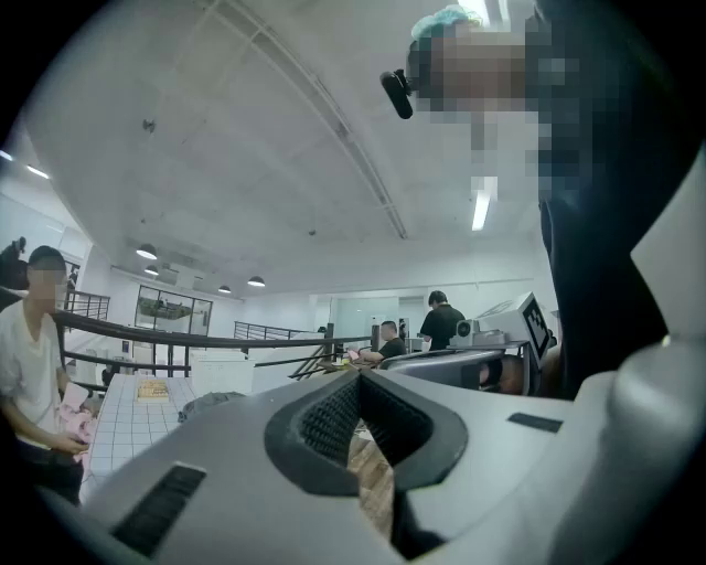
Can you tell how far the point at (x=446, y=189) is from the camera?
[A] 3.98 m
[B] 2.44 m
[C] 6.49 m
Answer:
B
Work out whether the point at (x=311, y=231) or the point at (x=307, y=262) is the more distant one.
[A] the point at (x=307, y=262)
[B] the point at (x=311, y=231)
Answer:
A
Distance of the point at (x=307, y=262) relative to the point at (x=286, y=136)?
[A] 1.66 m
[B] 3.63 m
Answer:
B
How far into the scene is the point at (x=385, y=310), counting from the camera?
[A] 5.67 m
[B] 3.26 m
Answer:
A
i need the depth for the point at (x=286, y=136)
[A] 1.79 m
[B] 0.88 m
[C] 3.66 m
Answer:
A
